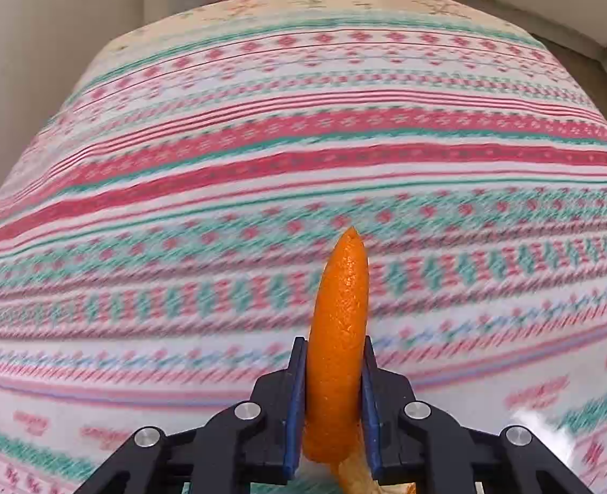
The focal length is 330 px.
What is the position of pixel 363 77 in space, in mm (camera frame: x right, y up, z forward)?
(38, 115, 200)

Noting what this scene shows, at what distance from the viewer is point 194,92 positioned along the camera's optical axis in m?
0.211

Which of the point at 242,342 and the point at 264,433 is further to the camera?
the point at 242,342

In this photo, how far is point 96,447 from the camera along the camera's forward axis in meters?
0.127

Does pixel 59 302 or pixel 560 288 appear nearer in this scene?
pixel 560 288

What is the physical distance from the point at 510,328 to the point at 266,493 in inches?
5.44

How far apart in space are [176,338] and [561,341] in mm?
194

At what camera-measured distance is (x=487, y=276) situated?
5.63 inches

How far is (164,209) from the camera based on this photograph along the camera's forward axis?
0.175 meters

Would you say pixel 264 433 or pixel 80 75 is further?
pixel 80 75

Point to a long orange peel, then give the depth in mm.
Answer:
(339, 331), 92 mm

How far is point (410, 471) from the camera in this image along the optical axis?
5.7cm

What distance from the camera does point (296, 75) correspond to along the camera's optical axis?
0.676 ft

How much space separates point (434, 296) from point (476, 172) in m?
0.079

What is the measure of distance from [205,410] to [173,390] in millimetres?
19

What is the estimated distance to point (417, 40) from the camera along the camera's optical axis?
21.7 centimetres

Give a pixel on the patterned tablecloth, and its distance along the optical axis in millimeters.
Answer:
[285,170], 175 millimeters

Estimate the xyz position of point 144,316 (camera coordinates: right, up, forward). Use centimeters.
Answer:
(-8.2, -3.4, 15.3)

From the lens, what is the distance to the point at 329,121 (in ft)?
0.613
